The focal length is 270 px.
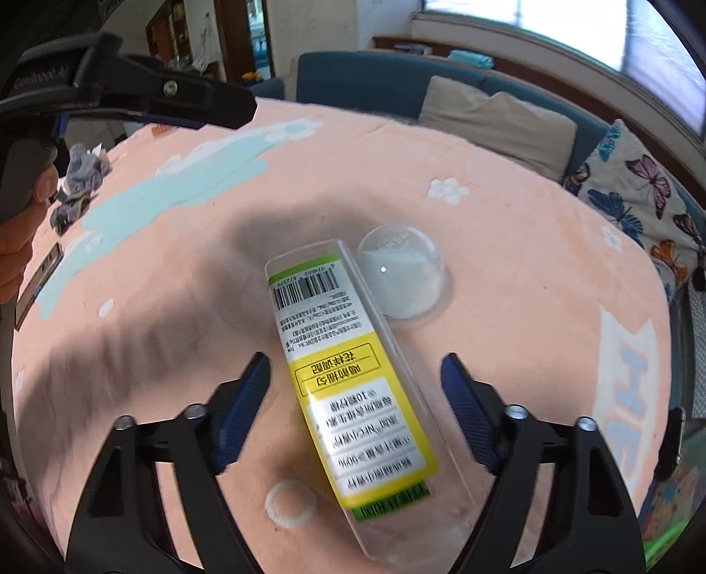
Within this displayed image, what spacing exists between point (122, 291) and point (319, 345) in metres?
0.220

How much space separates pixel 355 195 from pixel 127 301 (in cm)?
23.0

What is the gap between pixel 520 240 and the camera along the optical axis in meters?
0.201

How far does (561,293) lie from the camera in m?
0.168

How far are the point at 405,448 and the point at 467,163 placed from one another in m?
0.305

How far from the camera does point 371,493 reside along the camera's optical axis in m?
0.066

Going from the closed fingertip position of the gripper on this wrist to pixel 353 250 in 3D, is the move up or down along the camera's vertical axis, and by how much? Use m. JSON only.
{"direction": "up", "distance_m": 0.061}

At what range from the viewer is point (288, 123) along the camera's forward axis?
375mm

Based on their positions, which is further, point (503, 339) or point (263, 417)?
point (503, 339)

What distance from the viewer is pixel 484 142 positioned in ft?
2.474

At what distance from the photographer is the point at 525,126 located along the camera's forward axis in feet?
2.126

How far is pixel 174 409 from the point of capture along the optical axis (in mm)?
125

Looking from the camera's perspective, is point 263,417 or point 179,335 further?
point 179,335

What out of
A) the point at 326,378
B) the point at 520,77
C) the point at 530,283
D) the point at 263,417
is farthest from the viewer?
the point at 520,77

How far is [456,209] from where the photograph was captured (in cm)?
22.6

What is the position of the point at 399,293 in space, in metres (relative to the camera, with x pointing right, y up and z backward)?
(0.028, -0.006, -0.172)

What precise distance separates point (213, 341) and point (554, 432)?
18.2cm

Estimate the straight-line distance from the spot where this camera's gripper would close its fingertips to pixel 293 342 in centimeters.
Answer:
4.3

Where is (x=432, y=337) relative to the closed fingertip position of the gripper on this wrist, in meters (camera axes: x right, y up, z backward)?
(0.044, 0.006, -0.025)

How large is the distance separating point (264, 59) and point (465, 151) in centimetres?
282.9

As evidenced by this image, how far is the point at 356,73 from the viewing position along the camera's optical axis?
1011mm

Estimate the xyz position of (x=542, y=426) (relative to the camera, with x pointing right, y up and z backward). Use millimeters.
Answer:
(58, -44, -61)

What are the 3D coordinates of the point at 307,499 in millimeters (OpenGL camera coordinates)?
(-24, -105, -101)

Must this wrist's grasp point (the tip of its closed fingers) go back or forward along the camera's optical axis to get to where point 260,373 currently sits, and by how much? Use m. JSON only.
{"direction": "back", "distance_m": 0.026}

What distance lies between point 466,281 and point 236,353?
158 millimetres

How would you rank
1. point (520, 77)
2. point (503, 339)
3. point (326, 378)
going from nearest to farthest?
point (326, 378), point (503, 339), point (520, 77)

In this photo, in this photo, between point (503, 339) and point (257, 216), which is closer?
point (503, 339)
